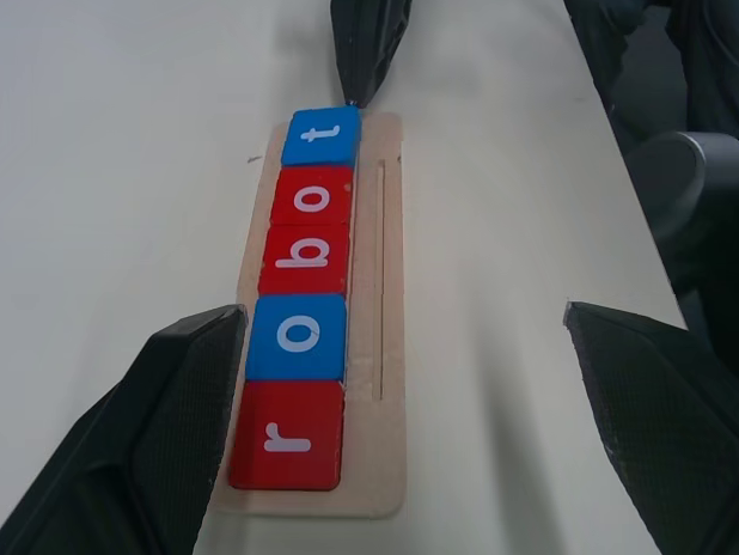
As far as I can tell, the surface at (316, 40) is 26.4 cm from the camera.
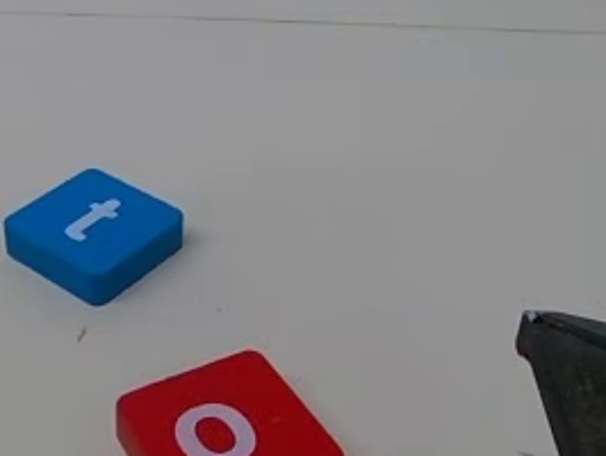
As far as I can tell, the surface at (267, 26) is 32.6 cm from the camera.
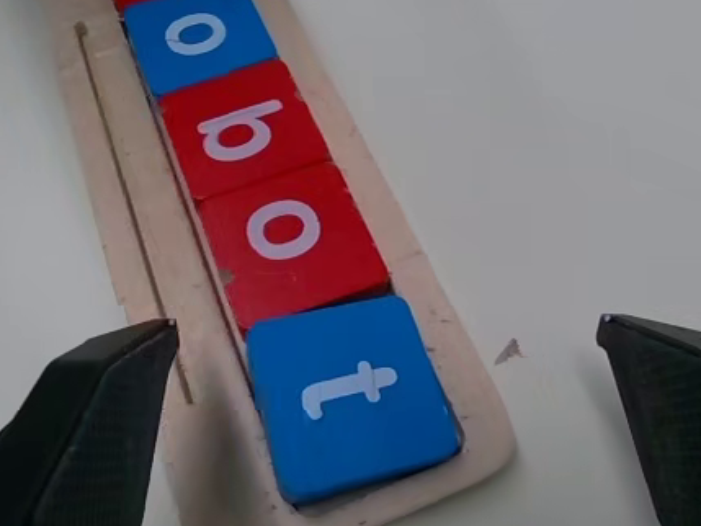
As far as I can tell, the surface at (201, 446) is 11.9 cm from the camera.
